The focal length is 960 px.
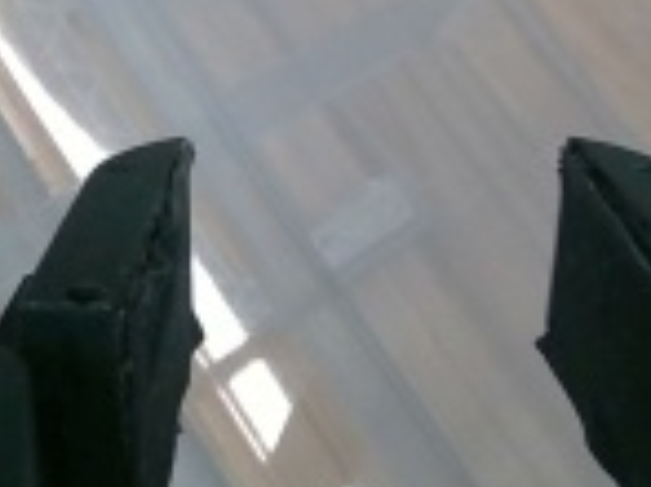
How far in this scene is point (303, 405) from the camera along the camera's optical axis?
26.8 centimetres

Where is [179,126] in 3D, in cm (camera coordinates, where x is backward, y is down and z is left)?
(-28.3, -3.5, 4.4)

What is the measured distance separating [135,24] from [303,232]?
82mm

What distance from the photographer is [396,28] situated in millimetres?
306

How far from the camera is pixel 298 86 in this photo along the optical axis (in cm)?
29.3

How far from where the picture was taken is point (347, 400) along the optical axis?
27.1 centimetres

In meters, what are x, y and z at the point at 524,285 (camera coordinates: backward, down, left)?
(-0.292, 0.012, -0.059)

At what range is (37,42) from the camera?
0.919 feet

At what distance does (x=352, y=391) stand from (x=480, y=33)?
12.4cm

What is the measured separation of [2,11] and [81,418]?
0.766 feet

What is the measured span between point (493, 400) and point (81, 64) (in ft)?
0.509

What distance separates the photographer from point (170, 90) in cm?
28.5

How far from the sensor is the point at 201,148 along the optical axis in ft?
0.924

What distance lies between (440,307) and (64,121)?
4.81 inches

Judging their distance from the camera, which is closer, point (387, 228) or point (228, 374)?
point (228, 374)

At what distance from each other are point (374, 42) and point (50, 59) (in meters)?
0.100

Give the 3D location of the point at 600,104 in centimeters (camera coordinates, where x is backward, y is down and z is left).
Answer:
(-31.4, -4.6, -8.9)

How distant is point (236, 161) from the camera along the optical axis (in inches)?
11.13

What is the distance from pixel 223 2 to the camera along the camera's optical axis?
0.970ft

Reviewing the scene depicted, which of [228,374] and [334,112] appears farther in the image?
[334,112]
